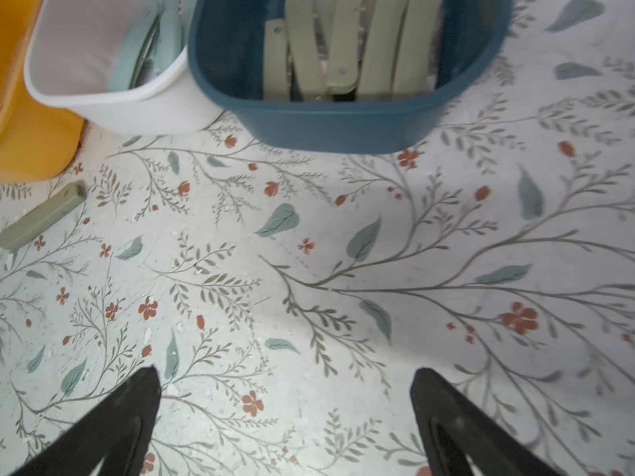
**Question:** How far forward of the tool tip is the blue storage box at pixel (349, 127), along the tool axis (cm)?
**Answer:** 8.5 cm in the pointing direction.

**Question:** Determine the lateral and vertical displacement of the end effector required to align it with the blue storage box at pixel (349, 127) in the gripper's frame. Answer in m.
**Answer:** Go 0.032 m right and 0.072 m up.

